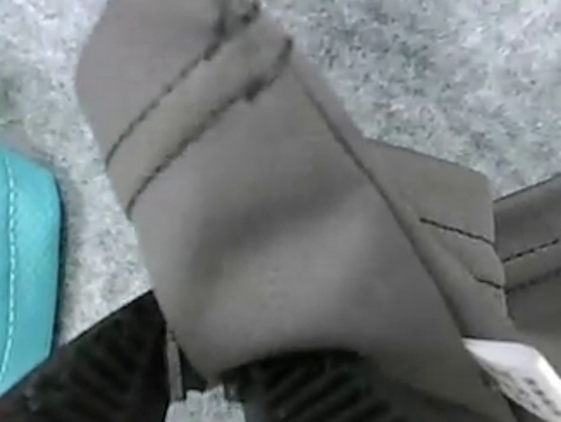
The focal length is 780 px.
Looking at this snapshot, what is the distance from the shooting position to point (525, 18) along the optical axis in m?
0.15

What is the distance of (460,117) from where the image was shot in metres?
0.15

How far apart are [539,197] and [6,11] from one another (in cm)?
10.6

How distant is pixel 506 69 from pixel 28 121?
0.299 ft

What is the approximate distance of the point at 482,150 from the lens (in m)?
0.15

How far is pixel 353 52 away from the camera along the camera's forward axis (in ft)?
0.48

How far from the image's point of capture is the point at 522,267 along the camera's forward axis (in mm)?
151

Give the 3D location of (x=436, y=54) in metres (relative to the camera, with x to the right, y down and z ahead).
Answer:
(0.029, -0.030, 0.149)

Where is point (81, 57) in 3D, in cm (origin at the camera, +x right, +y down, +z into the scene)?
(-3.3, -2.6, 12.9)

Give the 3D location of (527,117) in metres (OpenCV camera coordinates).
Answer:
(0.047, -0.018, 0.153)

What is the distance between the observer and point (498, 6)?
5.82 inches

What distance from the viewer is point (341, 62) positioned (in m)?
0.15

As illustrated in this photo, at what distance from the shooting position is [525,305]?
152 mm

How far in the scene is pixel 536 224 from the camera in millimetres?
151
